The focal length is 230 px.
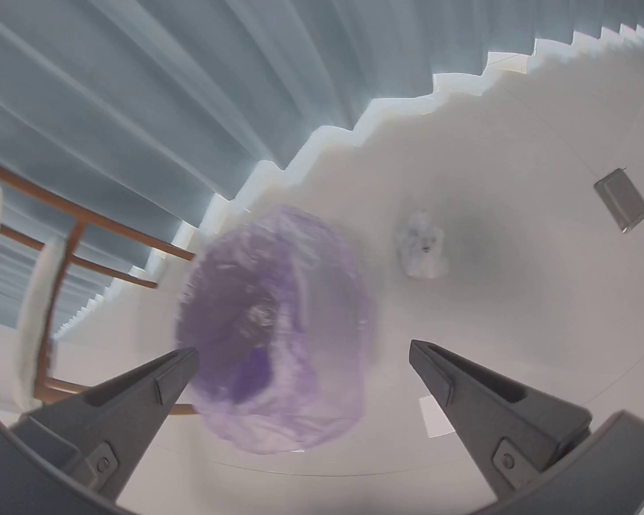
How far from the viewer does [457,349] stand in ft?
1.07

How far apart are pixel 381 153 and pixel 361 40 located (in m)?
0.28

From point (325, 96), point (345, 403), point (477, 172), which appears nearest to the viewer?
point (345, 403)

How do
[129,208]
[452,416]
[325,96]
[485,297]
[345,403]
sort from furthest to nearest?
[129,208], [325,96], [485,297], [345,403], [452,416]

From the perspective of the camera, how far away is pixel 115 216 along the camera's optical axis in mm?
584

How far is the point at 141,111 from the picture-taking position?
0.36 metres

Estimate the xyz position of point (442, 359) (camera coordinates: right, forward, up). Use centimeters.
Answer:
(4.6, 7.8, -3.9)

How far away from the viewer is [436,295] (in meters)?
0.37

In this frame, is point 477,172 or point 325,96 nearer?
point 477,172

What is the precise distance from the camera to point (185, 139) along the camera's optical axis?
0.47 m

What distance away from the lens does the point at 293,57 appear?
0.40 meters

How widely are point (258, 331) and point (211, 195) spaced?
566 millimetres

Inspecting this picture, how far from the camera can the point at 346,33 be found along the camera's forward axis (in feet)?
1.25

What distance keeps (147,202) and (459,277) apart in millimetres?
903

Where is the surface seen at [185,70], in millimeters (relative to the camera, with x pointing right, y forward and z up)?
(-267, 319, 366)

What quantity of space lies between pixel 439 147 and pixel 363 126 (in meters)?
0.24

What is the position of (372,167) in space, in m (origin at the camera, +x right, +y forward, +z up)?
(0.125, 0.529, 0.218)

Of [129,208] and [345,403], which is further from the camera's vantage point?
[129,208]

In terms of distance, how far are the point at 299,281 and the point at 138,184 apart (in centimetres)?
62.6

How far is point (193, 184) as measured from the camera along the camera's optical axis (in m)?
0.65

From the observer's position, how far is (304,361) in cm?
19.4

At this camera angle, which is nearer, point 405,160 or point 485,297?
point 485,297

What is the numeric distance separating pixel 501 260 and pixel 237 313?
0.45 m
